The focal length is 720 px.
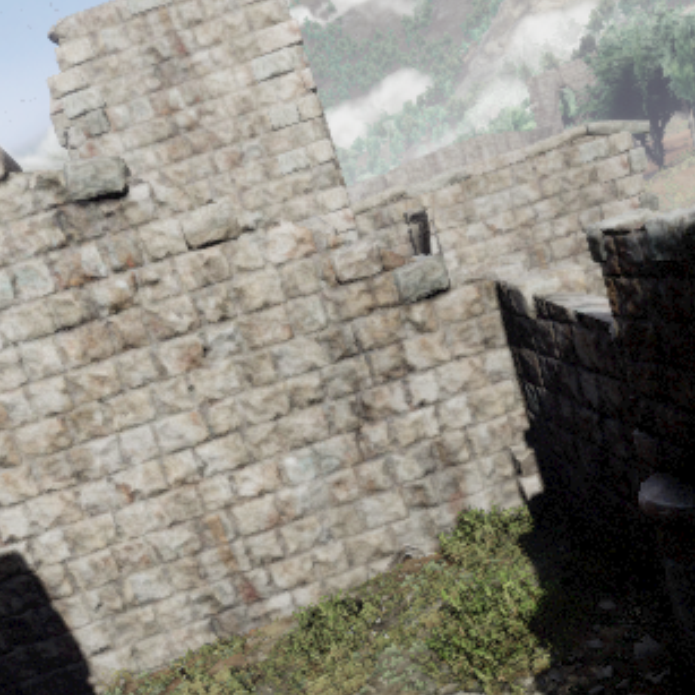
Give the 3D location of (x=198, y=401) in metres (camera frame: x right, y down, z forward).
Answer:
(-1.95, 0.74, 9.42)

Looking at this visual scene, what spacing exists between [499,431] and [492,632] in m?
3.63

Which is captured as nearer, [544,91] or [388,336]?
[388,336]

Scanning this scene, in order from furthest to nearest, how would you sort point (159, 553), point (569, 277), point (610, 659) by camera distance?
point (159, 553) > point (569, 277) > point (610, 659)

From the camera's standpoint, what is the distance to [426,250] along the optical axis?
45.1ft

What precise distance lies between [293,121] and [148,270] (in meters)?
5.71

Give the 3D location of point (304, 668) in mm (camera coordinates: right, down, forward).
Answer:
(-504, 3788, 8161)

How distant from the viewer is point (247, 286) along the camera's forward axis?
9.41 metres

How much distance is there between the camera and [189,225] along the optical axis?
9.21 m

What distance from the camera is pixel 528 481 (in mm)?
9966

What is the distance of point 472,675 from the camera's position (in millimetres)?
6904

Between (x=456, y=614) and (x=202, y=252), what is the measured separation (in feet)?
17.5

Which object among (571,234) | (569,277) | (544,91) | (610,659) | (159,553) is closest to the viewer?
(610,659)

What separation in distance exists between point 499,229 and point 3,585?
11.1 metres

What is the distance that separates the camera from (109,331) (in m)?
9.21

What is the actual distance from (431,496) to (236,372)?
3213mm

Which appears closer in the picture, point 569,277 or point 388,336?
point 569,277

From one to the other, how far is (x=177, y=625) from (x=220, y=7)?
10.6m

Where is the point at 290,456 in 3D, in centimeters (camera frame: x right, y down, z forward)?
(-76, 149, 966)

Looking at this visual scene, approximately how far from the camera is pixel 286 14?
1354 centimetres

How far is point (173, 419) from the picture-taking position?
9.39 meters

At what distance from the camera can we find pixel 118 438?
932cm

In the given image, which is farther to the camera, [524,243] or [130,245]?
[524,243]
